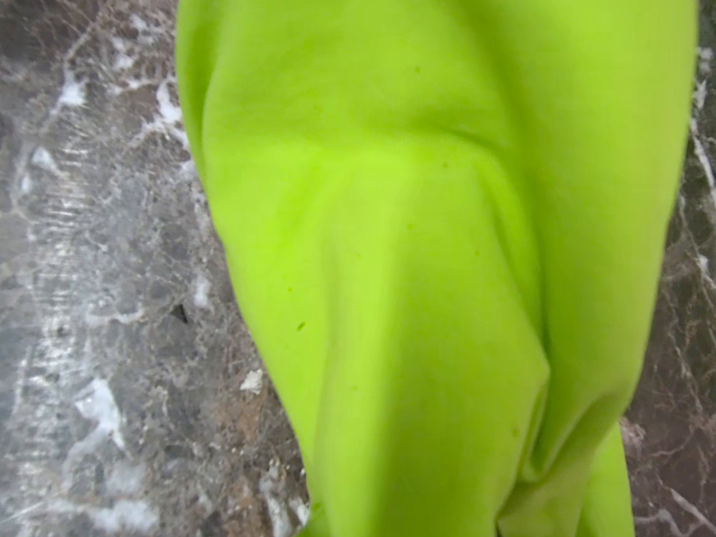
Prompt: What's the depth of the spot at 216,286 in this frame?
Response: 14.5cm from the camera.

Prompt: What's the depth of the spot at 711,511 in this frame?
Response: 16.2cm from the camera.

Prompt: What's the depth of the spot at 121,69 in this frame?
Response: 15.4cm from the camera.

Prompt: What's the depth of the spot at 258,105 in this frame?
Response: 13.1cm from the camera.

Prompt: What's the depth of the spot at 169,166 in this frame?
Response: 15.1cm from the camera.

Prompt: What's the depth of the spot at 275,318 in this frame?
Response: 13.0cm from the camera.

